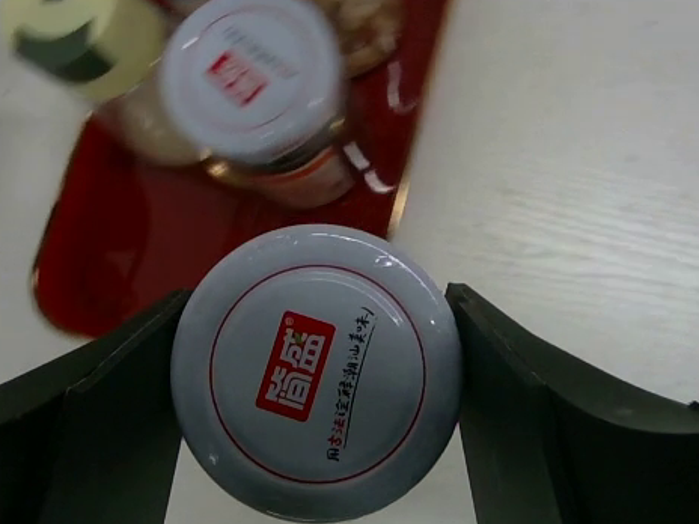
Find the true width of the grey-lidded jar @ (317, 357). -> 58 mm
